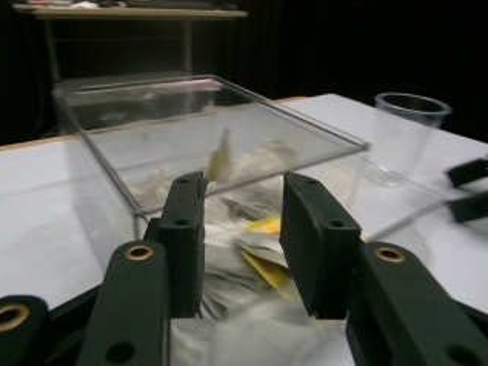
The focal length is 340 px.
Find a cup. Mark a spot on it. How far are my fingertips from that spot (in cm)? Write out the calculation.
Where the fingertips would meet: at (239, 203), depth: about 11.4 cm
Cup: at (411, 114), depth: about 33.8 cm
Ahead = object depth - fingertip depth = 33.8 - 11.4 = 22.4 cm
Right of the fingertips: about 19.4 cm
Down from the fingertips: about -7.6 cm
Straight-line distance = sqrt(ahead^2 + right^2 + down^2) = sqrt(22.4^2 + 19.4^2 + (-7.6)^2) = 30.6 cm
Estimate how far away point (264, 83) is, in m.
1.886
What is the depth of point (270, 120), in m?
0.270
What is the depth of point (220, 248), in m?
0.181
